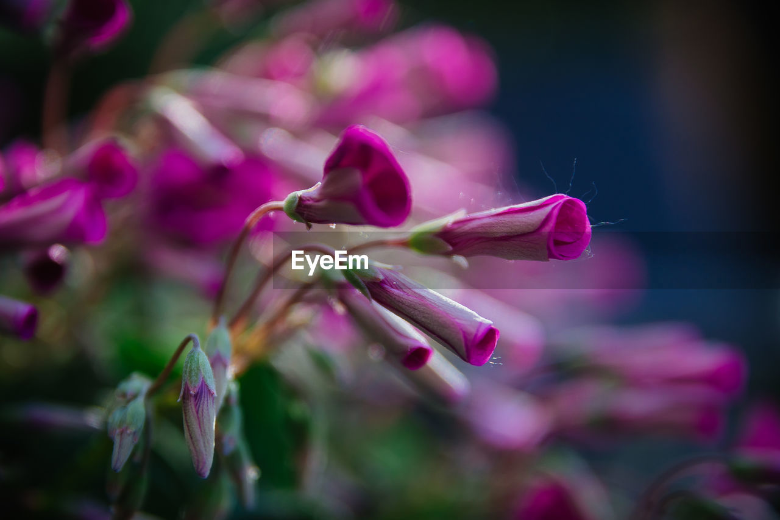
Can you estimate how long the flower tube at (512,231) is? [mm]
about 14 millimetres
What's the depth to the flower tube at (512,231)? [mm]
about 74 millimetres
